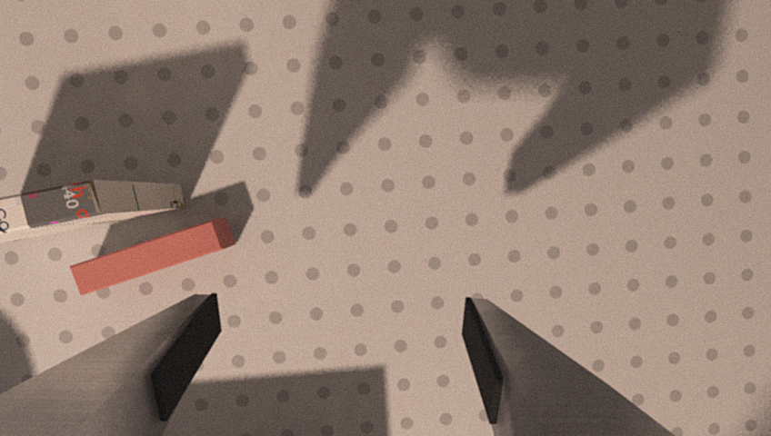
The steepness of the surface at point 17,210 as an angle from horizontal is 0°.
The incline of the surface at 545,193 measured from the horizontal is 0°.
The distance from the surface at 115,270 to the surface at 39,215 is 45 millimeters.
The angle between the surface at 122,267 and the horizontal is 0°.
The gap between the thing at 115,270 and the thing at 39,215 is 9 millimeters.
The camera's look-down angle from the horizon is 86°.
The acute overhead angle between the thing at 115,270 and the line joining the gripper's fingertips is 19°.
